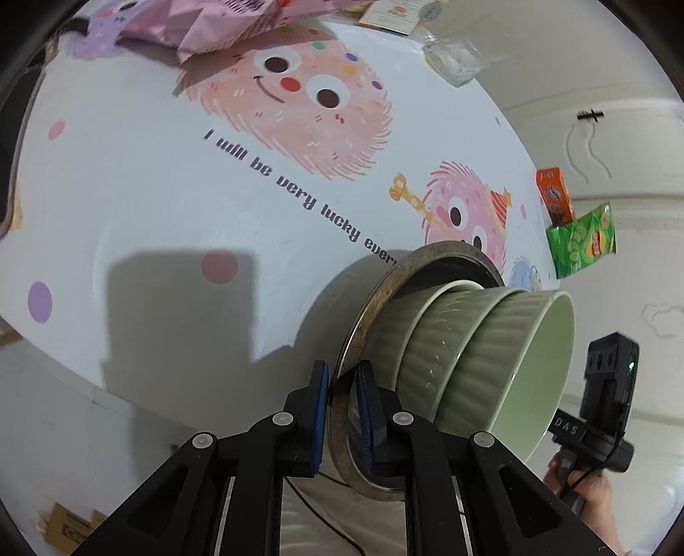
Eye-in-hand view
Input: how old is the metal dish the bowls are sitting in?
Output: i can't tell how old the metal dish is from a photo.
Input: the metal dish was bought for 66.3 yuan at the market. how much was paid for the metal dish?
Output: 66.3 yuan
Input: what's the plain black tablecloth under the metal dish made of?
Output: the table covering isn't plain black, it's white with cartoon monsters and dots on it.
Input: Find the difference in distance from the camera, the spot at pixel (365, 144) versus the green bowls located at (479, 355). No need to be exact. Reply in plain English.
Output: Behind the green bowls located at (479, 355), at a greater camera distance, sits the spot at pixel (365, 144), by 8 centimeters.
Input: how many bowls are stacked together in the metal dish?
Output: three bowls
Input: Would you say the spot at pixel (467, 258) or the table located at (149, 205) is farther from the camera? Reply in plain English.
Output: Looking at the spot at pixel (467, 258) and the table located at (149, 205), the one further back is the spot at pixel (467, 258).
